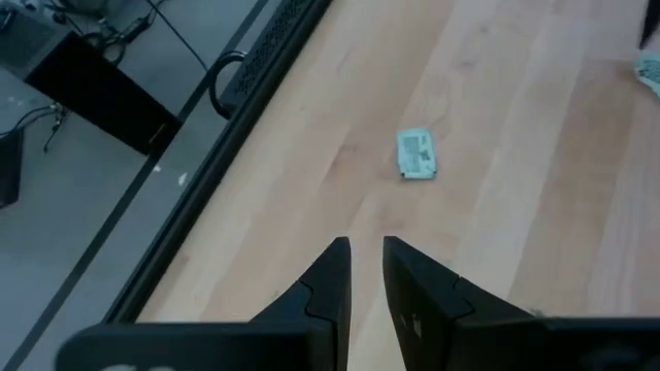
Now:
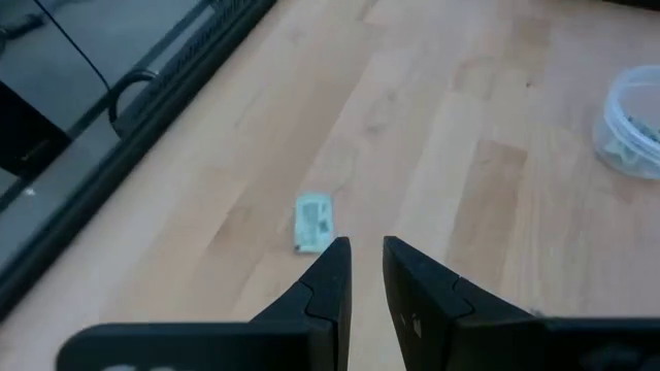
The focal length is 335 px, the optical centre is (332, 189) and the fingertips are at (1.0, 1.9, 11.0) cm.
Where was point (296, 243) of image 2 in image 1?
[401, 171]
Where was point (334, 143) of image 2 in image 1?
[429, 81]
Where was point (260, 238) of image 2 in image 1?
[368, 169]
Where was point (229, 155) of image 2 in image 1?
[332, 103]
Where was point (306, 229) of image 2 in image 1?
[409, 158]
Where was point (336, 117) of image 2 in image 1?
[429, 57]
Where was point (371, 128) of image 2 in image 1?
[465, 62]
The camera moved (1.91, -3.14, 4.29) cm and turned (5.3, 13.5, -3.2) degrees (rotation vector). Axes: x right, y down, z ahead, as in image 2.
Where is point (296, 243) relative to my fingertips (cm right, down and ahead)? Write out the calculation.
Match in image 1: (401, 171)
Lens distortion: small
With the camera's turn undone = (401, 171) rotated by (-5.3, -13.5, 3.2) degrees = (321, 204)
Disparity in y = 204 - 243 = -39 px
Pixels from centre = 204 - 189 = 15 px
Depth = (focal length × move down - pixels from centre × move ahead) / disparity = (335 × (-3.14) - 15 × 4.29) / (-39) = (-1051.9 - 64.35) / (-39) = -1116.25 / (-39) = 28.6 cm
Right of the camera = (x - centre x) × depth / focal length = (296 - 332) × 28.6 / 335 = -3.1 cm
Down from the camera = (y - centre y) × depth / focal length = (243 - 189) × 28.6 / 335 = 4.6 cm
Offset = (right, down, depth) - fingertips = (-3.1, 4.6, 28.6) - (1.0, 1.9, 11.0) = (-4.1, 2.7, 17.6) cm
Would closing now pinch that exact spot? no
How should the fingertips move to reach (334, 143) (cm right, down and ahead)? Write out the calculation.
Match in image 1: (429, 81)
Lens distortion: small
With the camera's turn undone = (429, 81) rotated by (-5.3, -13.5, 3.2) degrees = (351, 121)
Disparity in y = 121 - 143 = -22 px
Pixels from centre = 121 - 189 = -68 px
Depth = (focal length × move down - pixels from centre × move ahead) / disparity = (335 × (-3.14) - (-68) × 4.29) / (-22) = (-1051.9 - (-291.72)) / (-22) = -760.18 / (-22) = 34.6 cm
Right of the camera = (x - centre x) × depth / focal length = (334 - 332) × 34.6 / 335 = 0.2 cm
Down from the camera = (y - centre y) × depth / focal length = (143 - 189) × 34.6 / 335 = -4.8 cm
Offset = (right, down, depth) - fingertips = (0.2, -4.8, 34.6) - (1.0, 1.9, 11.0) = (-0.8, -6.7, 23.6) cm
Would closing now pinch that exact spot? no
